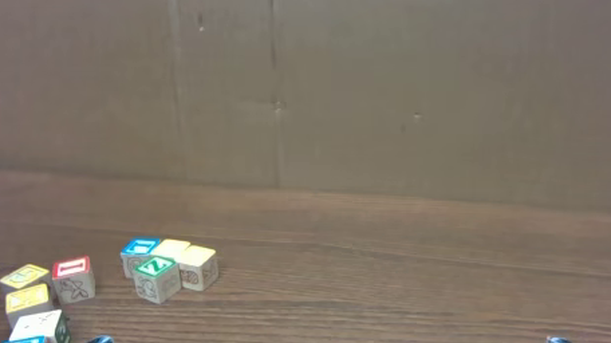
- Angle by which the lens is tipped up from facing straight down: 69°
